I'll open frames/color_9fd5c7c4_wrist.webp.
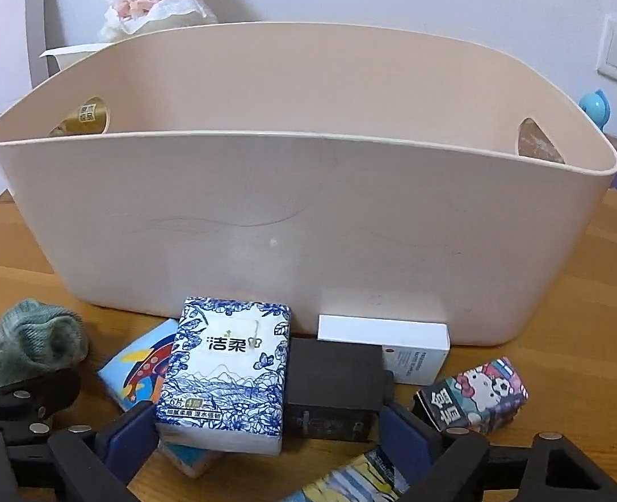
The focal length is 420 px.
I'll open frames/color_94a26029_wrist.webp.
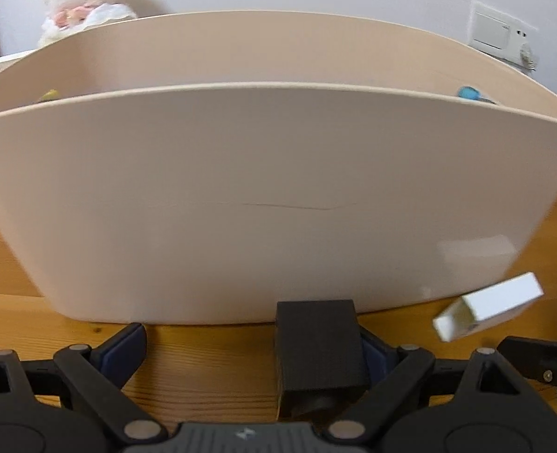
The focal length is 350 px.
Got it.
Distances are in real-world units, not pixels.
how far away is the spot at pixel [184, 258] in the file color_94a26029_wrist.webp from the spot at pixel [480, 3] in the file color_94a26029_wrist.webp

Best guess: 0.627 metres.

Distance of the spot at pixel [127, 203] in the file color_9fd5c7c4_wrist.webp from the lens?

Estimated at 0.163 metres.

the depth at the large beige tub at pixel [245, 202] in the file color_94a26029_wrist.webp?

0.101 metres or so.

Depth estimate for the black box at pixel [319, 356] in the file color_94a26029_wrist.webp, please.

The camera is 0.118 metres from the black box at pixel [319, 356] in the file color_94a26029_wrist.webp.

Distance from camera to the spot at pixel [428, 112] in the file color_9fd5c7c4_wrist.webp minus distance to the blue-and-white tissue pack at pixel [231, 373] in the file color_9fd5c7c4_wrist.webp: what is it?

0.165 metres, approximately.

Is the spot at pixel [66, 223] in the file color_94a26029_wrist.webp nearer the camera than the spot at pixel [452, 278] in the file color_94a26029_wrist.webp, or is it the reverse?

The spot at pixel [66, 223] in the file color_94a26029_wrist.webp is in front.

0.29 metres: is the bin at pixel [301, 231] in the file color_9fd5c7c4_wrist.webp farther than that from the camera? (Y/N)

N

